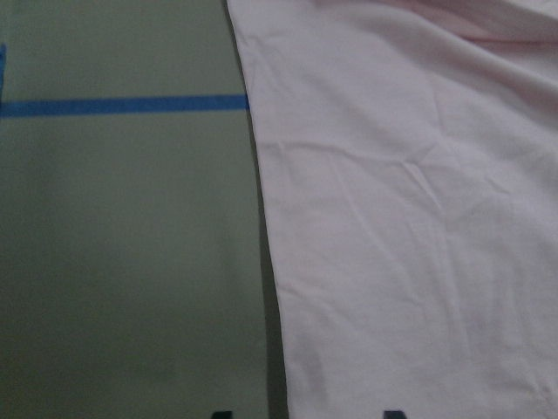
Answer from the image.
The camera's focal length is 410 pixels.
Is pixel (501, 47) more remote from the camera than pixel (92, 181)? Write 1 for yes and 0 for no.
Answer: 1
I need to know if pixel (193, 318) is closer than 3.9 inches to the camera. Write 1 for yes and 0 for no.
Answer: 0
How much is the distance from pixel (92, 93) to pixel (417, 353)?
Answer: 8.8 inches
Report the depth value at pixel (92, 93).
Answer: 9.0 inches
